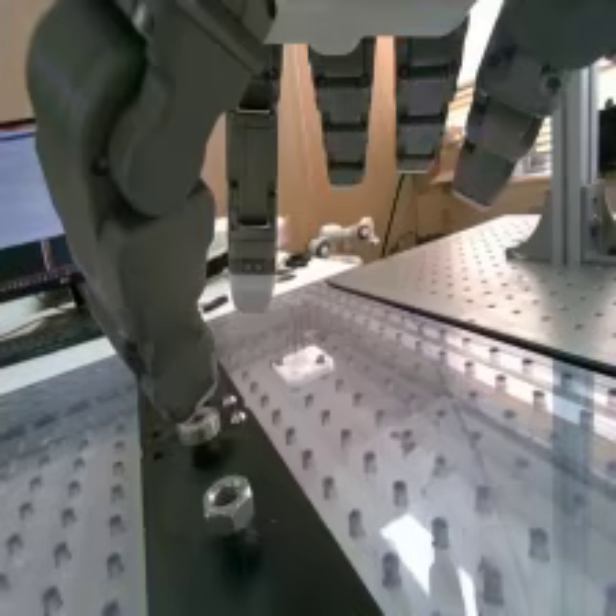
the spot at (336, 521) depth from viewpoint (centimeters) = 16.4
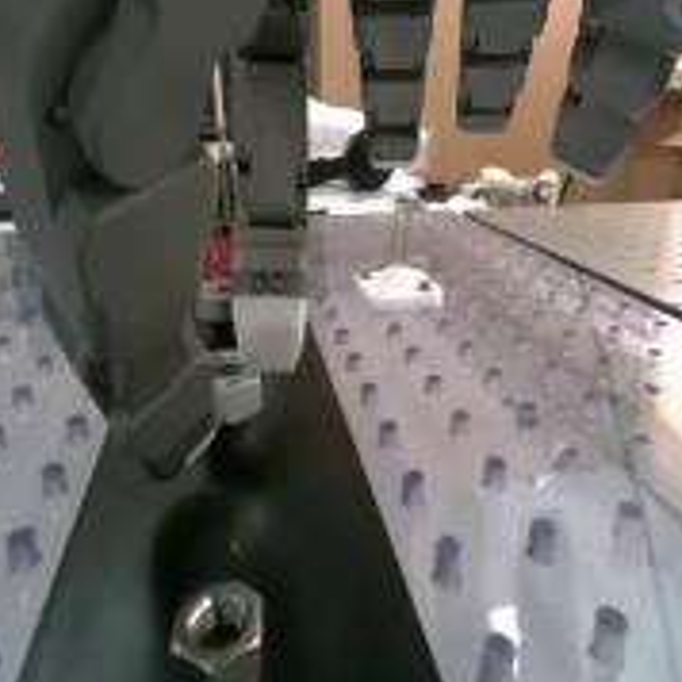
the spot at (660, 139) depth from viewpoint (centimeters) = 277.7
